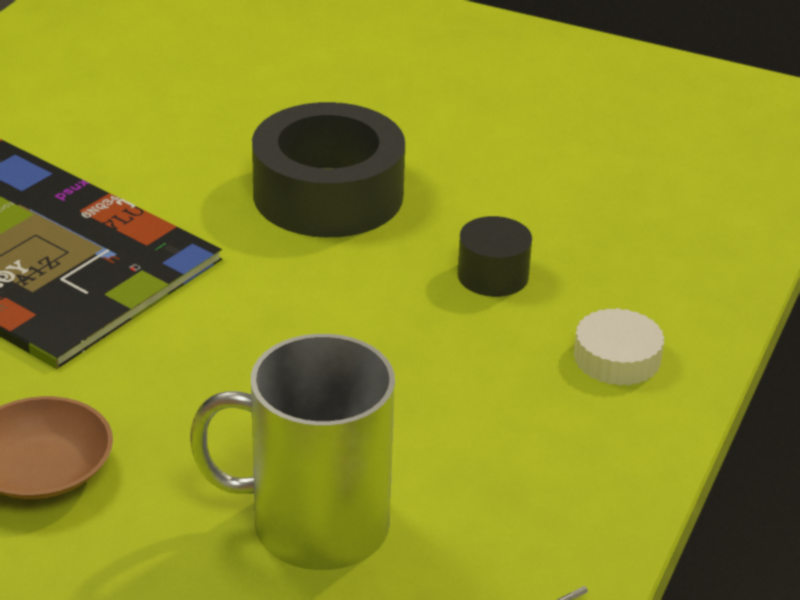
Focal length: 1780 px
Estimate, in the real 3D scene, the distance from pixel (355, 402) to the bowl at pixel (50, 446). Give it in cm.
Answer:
20.2
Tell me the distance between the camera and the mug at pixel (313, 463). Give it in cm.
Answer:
99.1
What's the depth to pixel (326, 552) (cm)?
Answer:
103.3
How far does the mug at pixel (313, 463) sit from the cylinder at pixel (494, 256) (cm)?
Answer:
30.0
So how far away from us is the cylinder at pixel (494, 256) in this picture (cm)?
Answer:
124.1
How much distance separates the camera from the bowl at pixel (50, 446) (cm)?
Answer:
111.5
